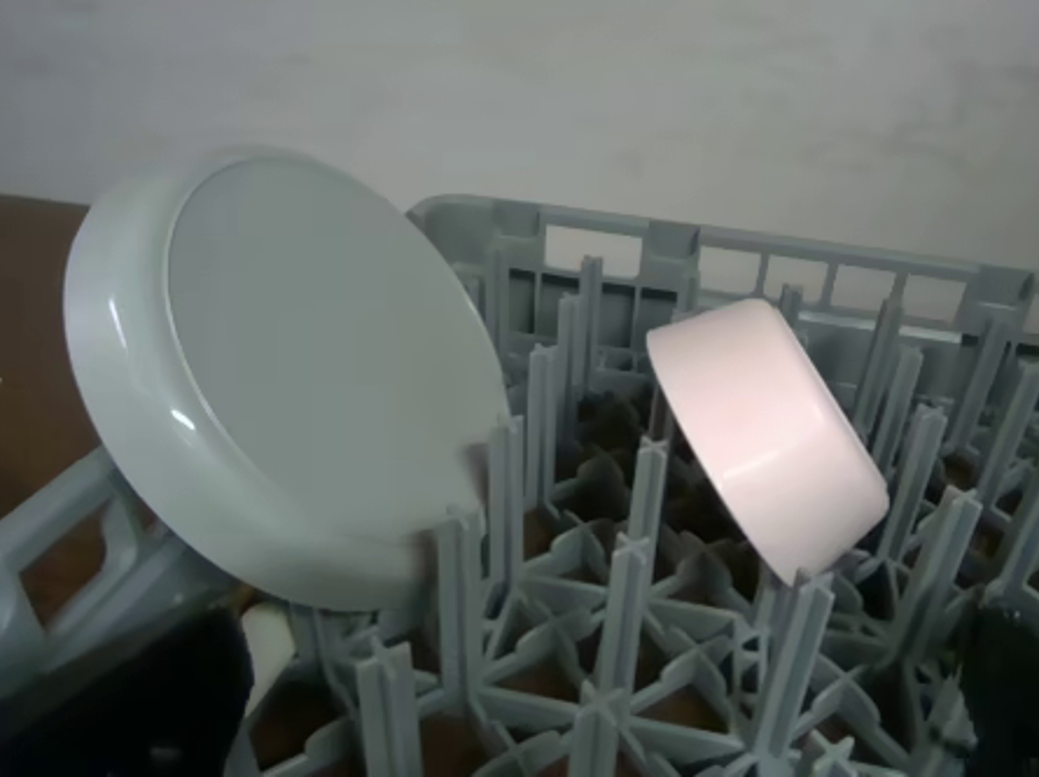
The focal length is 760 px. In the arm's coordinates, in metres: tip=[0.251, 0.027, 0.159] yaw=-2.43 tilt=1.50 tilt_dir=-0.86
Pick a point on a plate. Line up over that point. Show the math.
Plate: pixel (286, 381)
Going straight down, the gripper lands: below the image
Gap right in the image ≈ -0.098 m
Gap up in the image ≈ 0.137 m
Image right, in the arm's axes = (cos(yaw), sin(yaw)) = (cos(-2.43), sin(-2.43)) = (-0.757, -0.653)
Image up, in the arm's axes = (-sin(yaw), cos(yaw)) = (0.653, -0.757)
Move = gap right × image right + gap up × image up = -0.098 × (-0.757, -0.653) + 0.137 × (0.653, -0.757) = (0.164, -0.040) m
Goal = tip + move = (0.251, 0.027) + (0.164, -0.040) = (0.415, -0.013) m
Length of the move = √(0.164² + (-0.040)²) = 0.169 m
Lined up before the move (within 0.02 m)? 0.169 ≥ 0.02, so no
